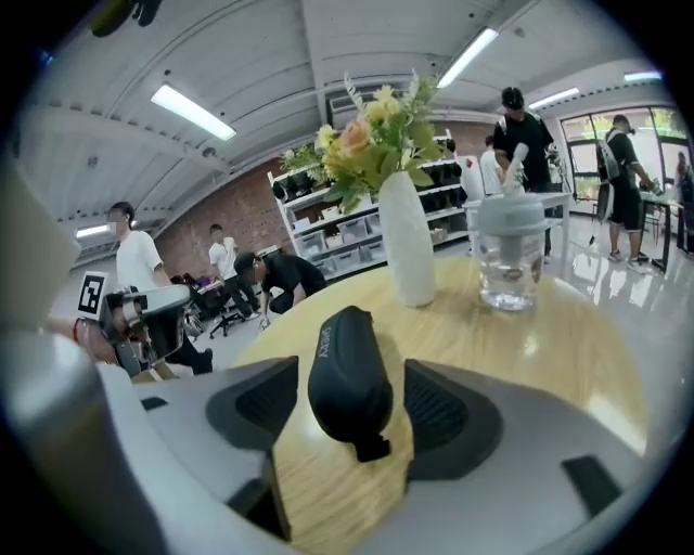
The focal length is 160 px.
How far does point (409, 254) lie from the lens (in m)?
0.238

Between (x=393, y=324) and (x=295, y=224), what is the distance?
2.773m

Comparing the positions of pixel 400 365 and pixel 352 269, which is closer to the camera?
pixel 400 365

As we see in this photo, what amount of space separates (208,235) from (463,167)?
5447 mm

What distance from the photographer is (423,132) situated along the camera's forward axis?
16.4 cm

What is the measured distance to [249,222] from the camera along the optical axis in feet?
9.832

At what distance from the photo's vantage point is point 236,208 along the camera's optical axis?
113.14 inches

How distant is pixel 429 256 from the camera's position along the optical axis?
9.60 inches

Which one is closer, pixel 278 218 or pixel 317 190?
pixel 317 190

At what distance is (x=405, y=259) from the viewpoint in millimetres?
243

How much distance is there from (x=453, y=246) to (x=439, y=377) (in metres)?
3.324

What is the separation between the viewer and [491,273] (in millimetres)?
200

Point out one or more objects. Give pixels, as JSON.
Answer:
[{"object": "lidded glass jar", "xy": [510, 255]}, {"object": "black case", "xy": [347, 370]}]

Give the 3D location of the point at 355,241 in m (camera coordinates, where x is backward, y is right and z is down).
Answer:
(-2.483, 0.092, -0.573)

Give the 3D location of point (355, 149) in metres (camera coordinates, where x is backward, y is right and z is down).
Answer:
(-0.174, 0.007, -0.163)

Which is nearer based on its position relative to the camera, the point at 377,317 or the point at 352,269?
the point at 377,317

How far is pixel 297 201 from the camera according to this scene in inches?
90.76

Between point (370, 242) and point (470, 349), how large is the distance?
2.567m
